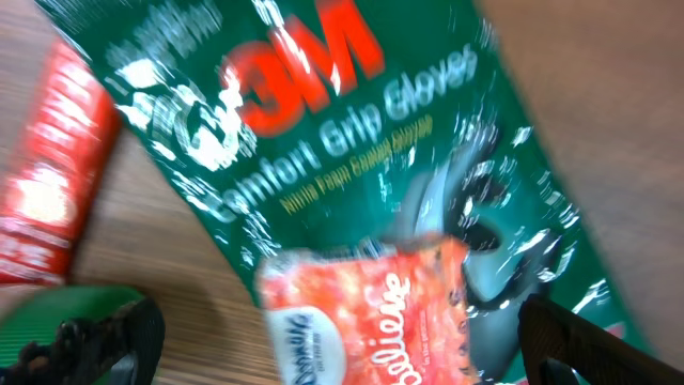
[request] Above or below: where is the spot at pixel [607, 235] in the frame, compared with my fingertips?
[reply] In the frame, the spot at pixel [607, 235] is above the fingertips.
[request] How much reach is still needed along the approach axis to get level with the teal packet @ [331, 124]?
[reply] About 6 cm.
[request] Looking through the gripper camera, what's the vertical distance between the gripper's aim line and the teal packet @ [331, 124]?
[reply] 4 cm up in the tool frame.
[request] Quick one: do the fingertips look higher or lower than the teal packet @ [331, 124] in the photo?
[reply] In the photo, the fingertips appear lower than the teal packet @ [331, 124].
